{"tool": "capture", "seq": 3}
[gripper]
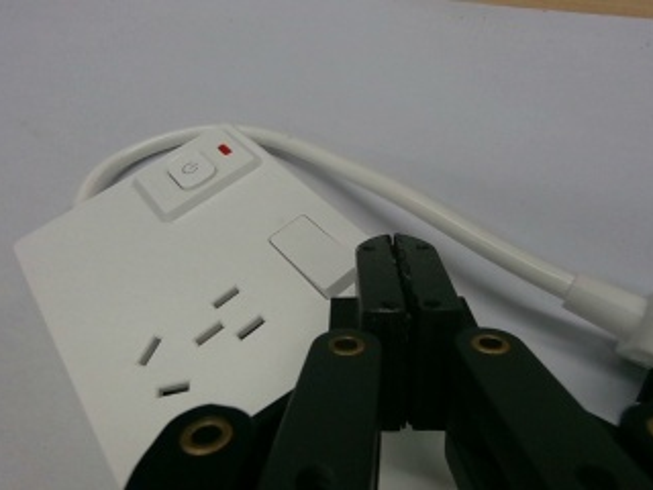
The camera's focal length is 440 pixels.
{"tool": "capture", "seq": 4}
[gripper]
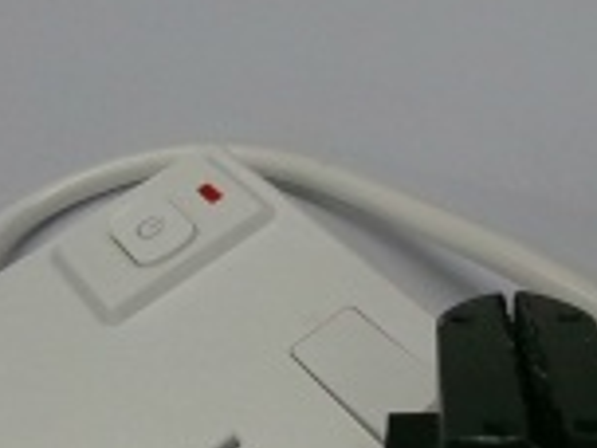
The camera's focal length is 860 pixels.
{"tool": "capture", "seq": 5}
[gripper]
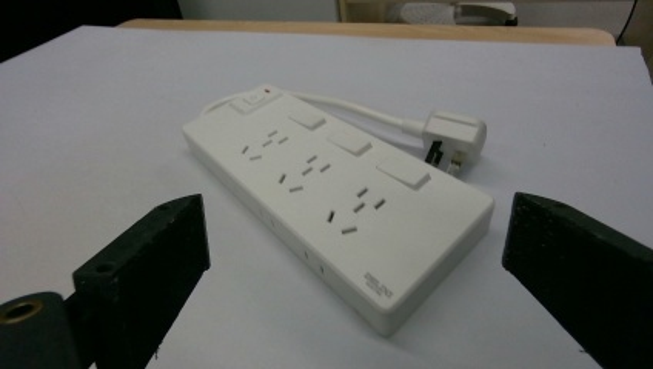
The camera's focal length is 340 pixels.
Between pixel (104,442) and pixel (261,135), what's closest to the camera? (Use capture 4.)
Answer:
pixel (104,442)
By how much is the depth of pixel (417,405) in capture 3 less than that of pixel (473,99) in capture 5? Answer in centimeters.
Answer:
19.9 cm
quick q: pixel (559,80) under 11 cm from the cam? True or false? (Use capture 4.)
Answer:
false
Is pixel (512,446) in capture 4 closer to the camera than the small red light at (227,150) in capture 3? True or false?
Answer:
true
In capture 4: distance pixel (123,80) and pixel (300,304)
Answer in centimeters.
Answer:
14.0 cm
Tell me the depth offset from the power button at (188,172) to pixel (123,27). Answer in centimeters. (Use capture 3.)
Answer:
14.4 cm
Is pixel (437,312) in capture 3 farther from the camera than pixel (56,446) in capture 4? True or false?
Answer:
false
